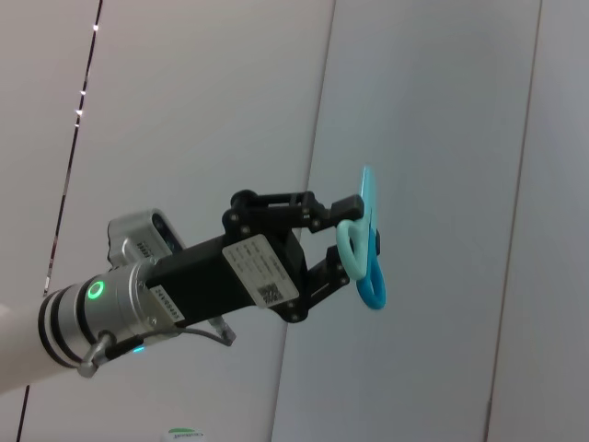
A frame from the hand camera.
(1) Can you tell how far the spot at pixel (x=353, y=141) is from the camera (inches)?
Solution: 33.0 inches.
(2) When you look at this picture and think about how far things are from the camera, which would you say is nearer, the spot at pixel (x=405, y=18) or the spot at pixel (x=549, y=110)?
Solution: The spot at pixel (x=549, y=110).
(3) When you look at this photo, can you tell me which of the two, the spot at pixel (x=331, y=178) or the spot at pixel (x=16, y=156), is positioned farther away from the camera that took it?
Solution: The spot at pixel (x=331, y=178).
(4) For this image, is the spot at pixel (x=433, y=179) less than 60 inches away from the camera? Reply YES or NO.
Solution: YES.
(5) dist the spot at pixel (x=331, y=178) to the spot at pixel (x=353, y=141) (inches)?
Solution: 2.7 inches.
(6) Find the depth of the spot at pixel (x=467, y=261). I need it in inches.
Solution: 23.8 inches.
